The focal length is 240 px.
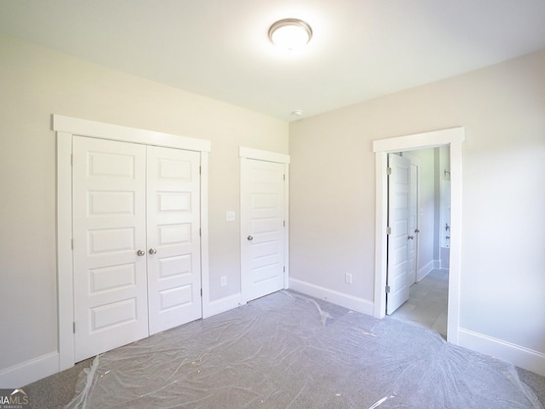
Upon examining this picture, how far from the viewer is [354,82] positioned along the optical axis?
2.54m

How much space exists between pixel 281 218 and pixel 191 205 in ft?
4.80

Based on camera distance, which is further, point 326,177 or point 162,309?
point 326,177

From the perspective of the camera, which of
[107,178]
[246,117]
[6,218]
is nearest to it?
[6,218]

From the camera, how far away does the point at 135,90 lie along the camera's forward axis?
8.28ft

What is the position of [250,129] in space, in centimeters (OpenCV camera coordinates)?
(-30, -105, 345)

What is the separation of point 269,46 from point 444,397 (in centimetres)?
300

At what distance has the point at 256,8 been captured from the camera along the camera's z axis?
159 cm

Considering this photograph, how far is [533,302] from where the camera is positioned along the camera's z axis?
1.97 m

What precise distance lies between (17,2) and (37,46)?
52 cm

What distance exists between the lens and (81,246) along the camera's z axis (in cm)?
225

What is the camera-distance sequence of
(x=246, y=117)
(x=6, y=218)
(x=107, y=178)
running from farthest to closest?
(x=246, y=117)
(x=107, y=178)
(x=6, y=218)

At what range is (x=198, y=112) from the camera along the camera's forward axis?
9.67 ft

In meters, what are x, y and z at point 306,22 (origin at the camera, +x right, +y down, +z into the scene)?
(0.24, -1.26, 1.68)

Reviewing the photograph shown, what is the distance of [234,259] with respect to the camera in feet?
10.9

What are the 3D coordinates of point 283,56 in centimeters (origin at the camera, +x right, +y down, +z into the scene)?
(10, -128, 210)

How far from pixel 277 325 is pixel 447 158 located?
16.0ft

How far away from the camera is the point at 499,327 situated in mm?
2137

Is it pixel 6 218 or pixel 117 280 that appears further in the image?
pixel 117 280

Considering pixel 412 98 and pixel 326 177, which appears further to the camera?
pixel 326 177

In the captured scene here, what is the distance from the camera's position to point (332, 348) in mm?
2360

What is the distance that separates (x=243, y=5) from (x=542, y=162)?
2.61 meters

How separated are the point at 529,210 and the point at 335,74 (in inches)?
82.3
